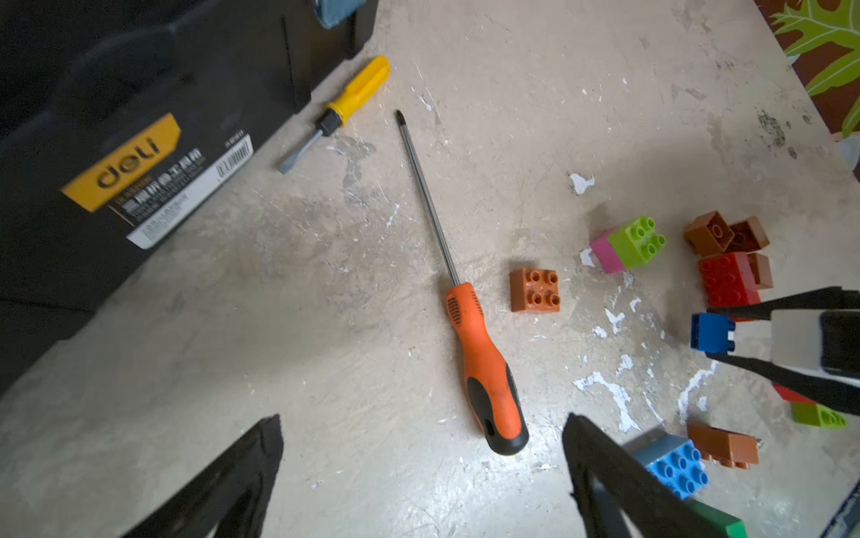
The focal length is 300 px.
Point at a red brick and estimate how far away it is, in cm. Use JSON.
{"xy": [725, 279], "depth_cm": 30.0}
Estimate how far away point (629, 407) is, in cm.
25.9
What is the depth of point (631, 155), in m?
0.334
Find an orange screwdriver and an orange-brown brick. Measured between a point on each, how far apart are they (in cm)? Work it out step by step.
Orange screwdriver: at (484, 364), depth ≈ 20.2 cm
Orange-brown brick: at (534, 289), depth ≈ 23.7 cm
Offset across the image ≈ 6.3 cm
Depth offset = 23.7 - 20.2 = 3.5 cm
Distance = sqrt(offset across the image^2 + depth offset^2) = sqrt(6.3^2 + 3.5^2) = 7.2 cm
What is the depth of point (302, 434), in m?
0.187
